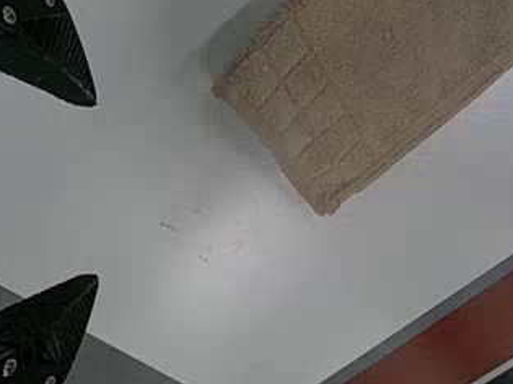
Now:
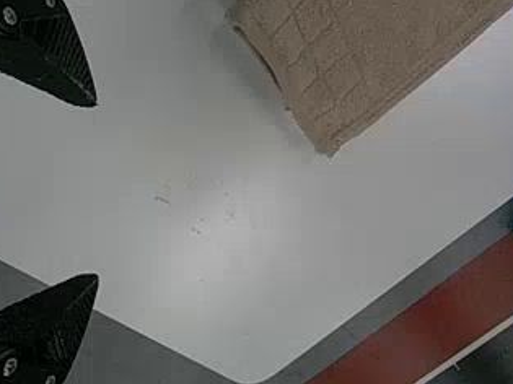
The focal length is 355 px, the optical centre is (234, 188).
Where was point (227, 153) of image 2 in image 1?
[236, 180]
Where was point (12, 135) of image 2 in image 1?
[11, 157]
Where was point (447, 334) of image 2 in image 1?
[465, 360]
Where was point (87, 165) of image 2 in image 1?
[88, 189]
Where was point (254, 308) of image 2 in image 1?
[262, 339]
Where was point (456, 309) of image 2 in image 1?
[476, 335]
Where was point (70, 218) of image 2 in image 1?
[70, 243]
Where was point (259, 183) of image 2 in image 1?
[270, 210]
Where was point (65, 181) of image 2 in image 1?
[66, 205]
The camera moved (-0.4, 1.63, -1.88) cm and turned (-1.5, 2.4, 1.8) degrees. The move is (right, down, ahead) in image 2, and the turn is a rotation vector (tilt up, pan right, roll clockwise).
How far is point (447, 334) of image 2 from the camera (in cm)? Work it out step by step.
Match in image 1: (465, 360)
Lens distortion: small
Corrected for the turn = (465, 360) rotated by (1.5, -2.4, -1.8) degrees = (447, 338)
Disparity in y = 338 - 334 = 4 px, too small to triangulate
Depth by eye ≈ 226.9 cm
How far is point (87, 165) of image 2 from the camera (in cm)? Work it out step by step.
Match in image 1: (88, 189)
Lens distortion: small
Corrected for the turn = (88, 189) rotated by (1.5, -2.4, -1.8) degrees = (70, 185)
Disparity in y = 185 - 165 = 20 px
Pixels from centre = 185 - 188 = -3 px
Depth = (focal length · move down - pixels from centre · move ahead) / disparity = (355 · 1.63 - (-3) · (-1.88)) / 20 = (578.65 - 5.64) / 20 = 573.01 / 20 = 28.7 cm
